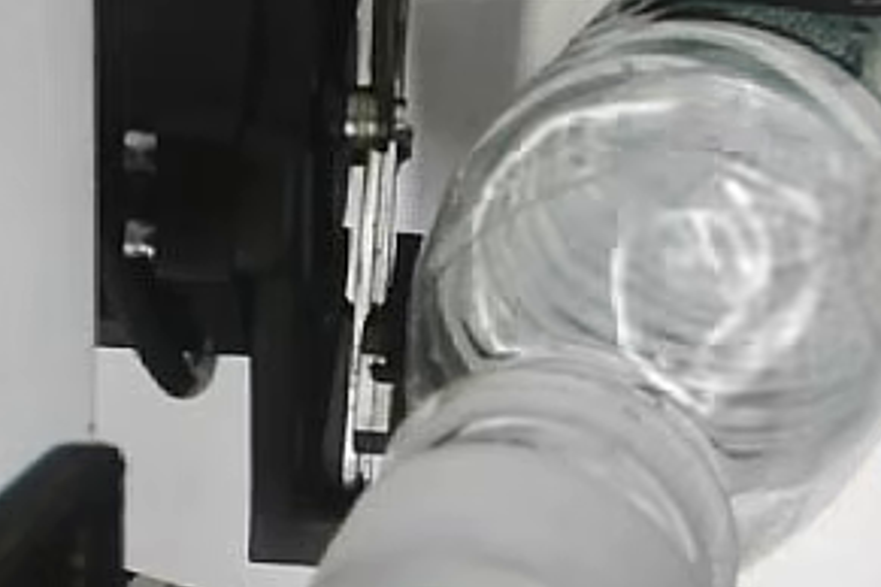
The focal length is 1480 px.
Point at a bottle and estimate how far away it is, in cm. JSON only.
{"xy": [673, 282], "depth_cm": 15.6}
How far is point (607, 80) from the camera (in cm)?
18.1
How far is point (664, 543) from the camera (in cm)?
11.8
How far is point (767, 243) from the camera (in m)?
0.160
